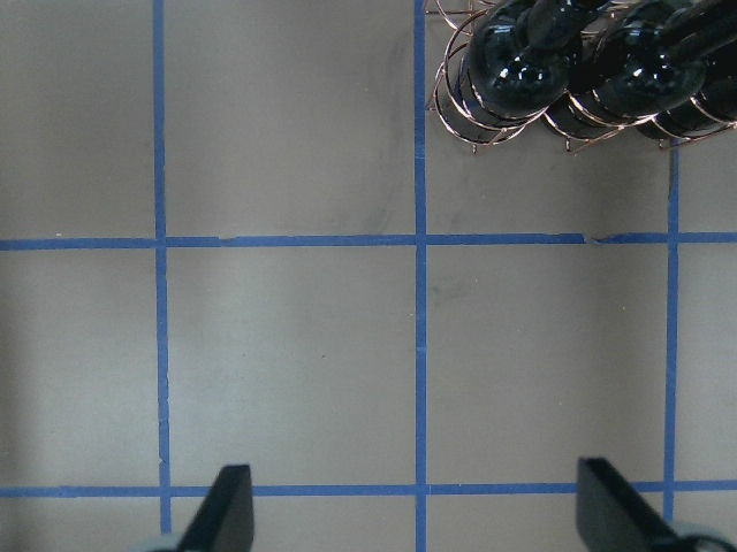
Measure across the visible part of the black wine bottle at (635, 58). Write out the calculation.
Actual size ≈ 6.6 cm
Edge pixels: (605, 35), (687, 98)
Size in the image = √((687 - 605)² + (98 - 35)²) = 103 px
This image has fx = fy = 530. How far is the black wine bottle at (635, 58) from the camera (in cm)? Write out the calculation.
Distance from the camera = focal length · actual size / size in the image = 530 · 6.6 / 103 = 34.0 cm
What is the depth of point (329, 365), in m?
0.504
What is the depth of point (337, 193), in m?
0.498
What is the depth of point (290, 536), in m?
0.510
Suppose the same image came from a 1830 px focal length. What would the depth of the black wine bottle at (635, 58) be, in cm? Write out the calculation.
Distance from the camera = focal length · actual size / size in the image = 1830 · 6.6 / 103 = 117.3 cm
